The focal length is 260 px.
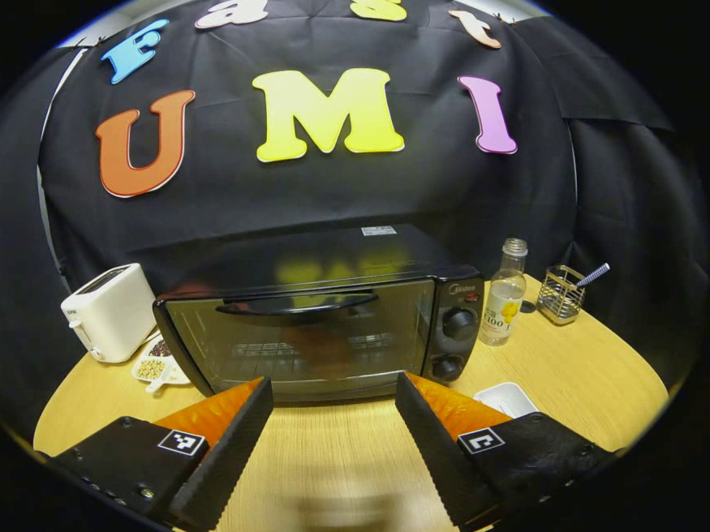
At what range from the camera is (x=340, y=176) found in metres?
0.536

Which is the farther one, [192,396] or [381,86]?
[381,86]

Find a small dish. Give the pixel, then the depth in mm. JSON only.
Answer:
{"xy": [154, 366], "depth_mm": 299}

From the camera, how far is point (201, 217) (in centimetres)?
48.6

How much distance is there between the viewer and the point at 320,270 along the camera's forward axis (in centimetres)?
23.9

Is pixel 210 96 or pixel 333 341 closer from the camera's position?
pixel 333 341

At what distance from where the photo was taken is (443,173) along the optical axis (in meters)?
0.574

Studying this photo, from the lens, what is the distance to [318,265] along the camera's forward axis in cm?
25.2

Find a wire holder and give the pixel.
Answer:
(558,293)

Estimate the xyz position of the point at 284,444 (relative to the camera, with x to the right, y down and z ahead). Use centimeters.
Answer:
(-7.6, 23.2, 22.0)

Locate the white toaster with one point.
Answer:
[108, 311]

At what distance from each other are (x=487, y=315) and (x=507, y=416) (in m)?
0.306

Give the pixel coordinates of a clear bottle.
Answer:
(502, 293)

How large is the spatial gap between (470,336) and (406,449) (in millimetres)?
158

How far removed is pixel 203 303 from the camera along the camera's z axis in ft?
0.651

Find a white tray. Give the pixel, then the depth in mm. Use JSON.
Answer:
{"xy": [506, 398], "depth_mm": 232}

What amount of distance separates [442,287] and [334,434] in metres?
0.221

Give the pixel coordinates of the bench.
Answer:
[574, 364]

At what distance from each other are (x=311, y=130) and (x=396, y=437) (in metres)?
0.645

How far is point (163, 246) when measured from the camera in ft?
1.564

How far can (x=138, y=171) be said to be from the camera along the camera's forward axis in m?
0.409

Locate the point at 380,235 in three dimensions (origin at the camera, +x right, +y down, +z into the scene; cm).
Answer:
(3.5, -4.7, 35.3)

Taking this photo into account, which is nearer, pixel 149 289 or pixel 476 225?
pixel 149 289
